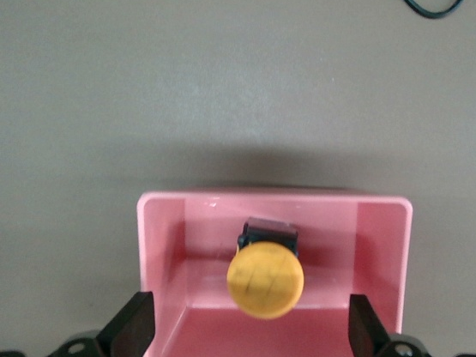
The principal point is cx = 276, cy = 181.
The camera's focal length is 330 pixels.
- Relative to the camera, what is the 3D location of the yellow button? Give three values in mm along the axes x forward, y right, z up.
= 163, -5, -48
